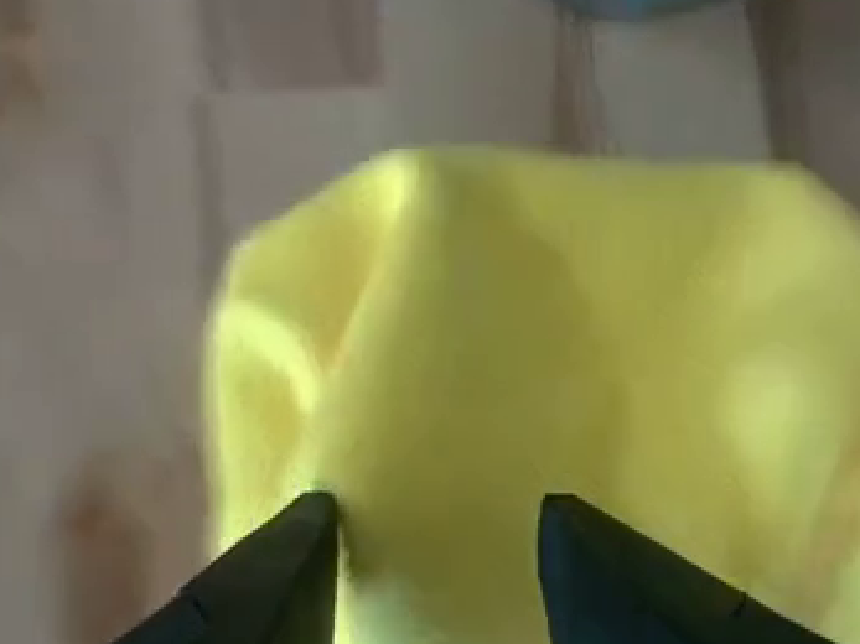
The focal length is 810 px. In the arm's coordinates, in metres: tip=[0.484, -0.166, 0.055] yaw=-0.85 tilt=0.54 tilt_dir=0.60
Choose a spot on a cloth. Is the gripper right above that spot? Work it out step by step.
Cloth: at (430, 414)
Where the gripper would land: (442, 536)
Error right in the picture ≈ -0.002 m
Error up in the picture ≈ 0.018 m
Picture right, in the arm's axes = (cos(yaw), sin(yaw)) = (cos(-0.85), sin(-0.85)) = (0.660, -0.751)
Picture up, in the arm's axes = (-sin(yaw), cos(yaw)) = (0.751, 0.660)
Move = error right · picture right + error up · picture up = -0.002 · (0.660, -0.751) + 0.018 · (0.751, 0.660) = (0.012, 0.013) m
New position = tip + move = (0.484, -0.166) + (0.012, 0.013) = (0.496, -0.153) m
Length of the move = √(0.012² + 0.013²) = 0.018 m
Lined up (within 0.02 m)? 0.018 < 0.02, so yes
